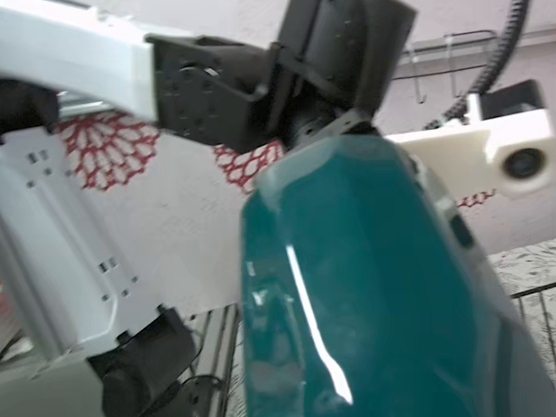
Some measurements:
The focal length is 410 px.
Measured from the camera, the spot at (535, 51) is 691 mm away.
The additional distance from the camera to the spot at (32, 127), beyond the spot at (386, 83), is 193 mm.
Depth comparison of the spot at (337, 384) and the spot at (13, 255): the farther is the spot at (13, 255).
